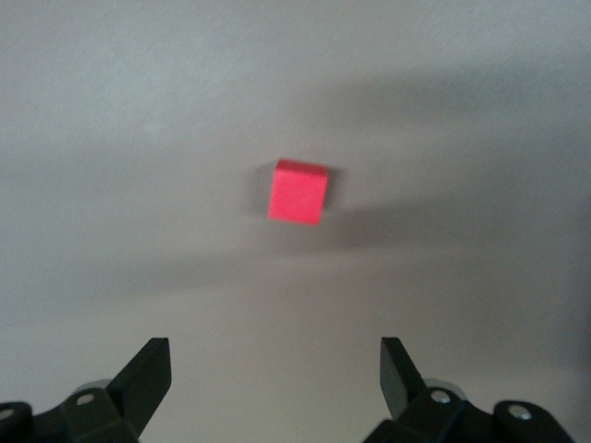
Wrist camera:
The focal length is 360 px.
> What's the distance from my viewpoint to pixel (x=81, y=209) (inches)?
Its depth is about 11.0 in.
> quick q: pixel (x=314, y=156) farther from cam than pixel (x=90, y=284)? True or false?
False.
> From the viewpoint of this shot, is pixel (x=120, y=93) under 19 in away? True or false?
True.
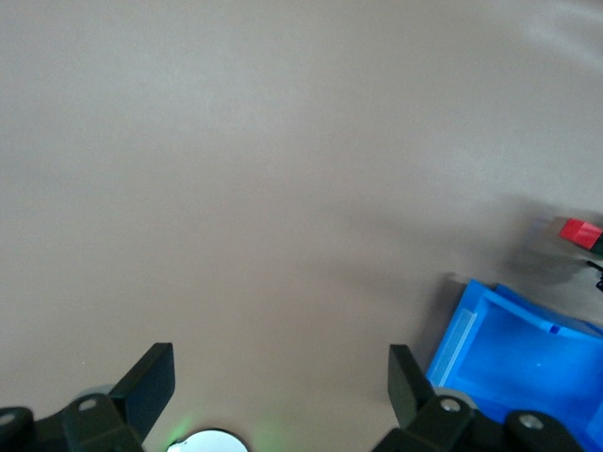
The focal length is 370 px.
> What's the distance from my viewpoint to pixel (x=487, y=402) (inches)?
Its depth is about 26.9 in.
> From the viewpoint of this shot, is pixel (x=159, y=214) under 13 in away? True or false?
False.
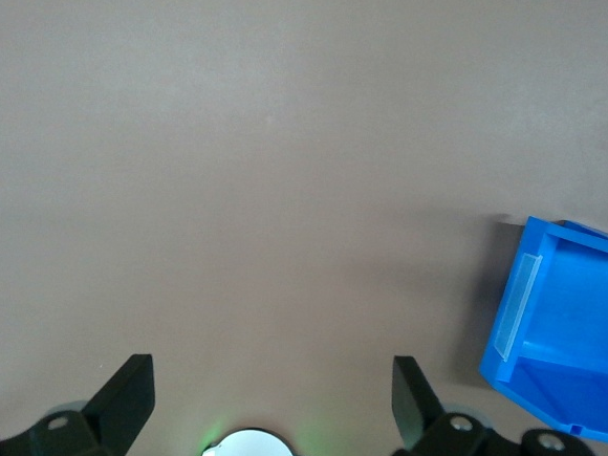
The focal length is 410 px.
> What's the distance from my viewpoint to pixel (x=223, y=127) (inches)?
Its depth is about 23.2 in.
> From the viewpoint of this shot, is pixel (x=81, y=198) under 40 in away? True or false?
True.
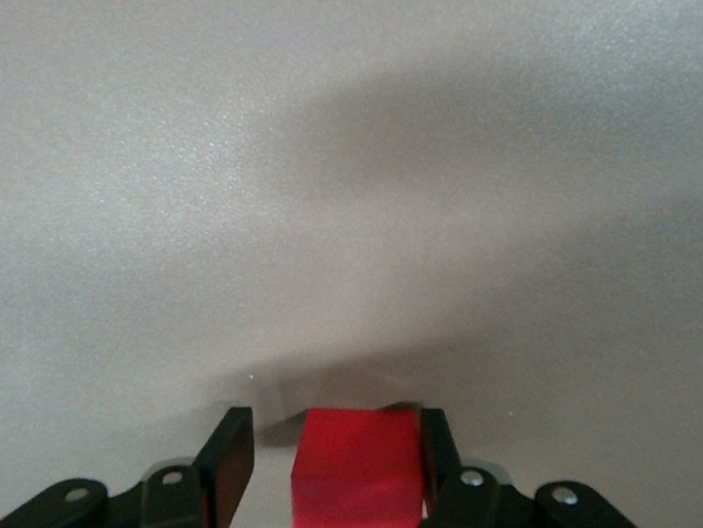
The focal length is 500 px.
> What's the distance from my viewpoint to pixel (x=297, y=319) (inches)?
Its depth is about 5.8 in.
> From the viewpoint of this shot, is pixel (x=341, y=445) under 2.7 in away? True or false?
False.
